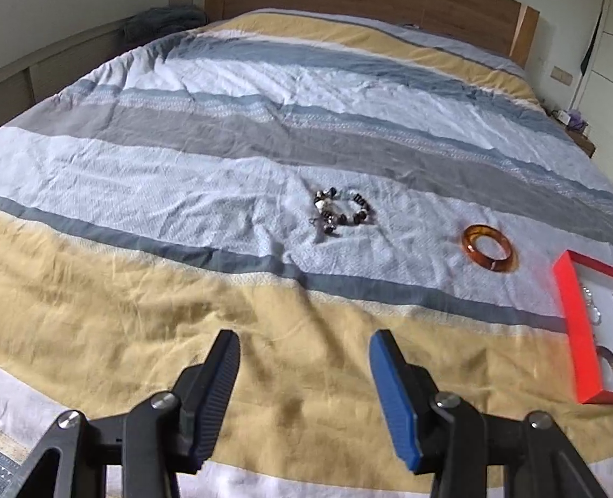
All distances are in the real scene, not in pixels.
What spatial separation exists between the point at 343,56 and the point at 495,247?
935 millimetres

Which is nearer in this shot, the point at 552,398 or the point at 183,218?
the point at 552,398

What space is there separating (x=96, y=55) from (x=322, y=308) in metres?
1.833

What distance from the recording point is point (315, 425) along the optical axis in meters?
0.212

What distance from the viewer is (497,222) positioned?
0.414 m

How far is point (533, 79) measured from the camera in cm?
147.4

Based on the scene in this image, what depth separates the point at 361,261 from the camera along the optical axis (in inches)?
13.01

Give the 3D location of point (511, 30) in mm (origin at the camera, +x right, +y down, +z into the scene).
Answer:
(1135, -1211, 1272)

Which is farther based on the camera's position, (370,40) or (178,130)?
(370,40)

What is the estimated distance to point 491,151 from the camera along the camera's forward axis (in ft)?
1.987

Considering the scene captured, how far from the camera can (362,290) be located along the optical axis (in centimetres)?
30.6

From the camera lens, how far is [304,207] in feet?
1.245

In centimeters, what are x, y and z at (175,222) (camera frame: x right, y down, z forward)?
(-14.3, -3.0, 34.3)

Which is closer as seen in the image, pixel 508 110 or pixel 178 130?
pixel 178 130

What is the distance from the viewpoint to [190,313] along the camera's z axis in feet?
0.877

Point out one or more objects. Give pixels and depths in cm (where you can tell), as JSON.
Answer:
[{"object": "red box", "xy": [579, 318], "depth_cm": 27.6}, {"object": "dark beaded bracelet", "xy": [342, 209]}, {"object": "amber bangle", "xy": [490, 249]}]

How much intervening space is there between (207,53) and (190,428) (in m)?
1.157

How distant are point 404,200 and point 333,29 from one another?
45.47 inches
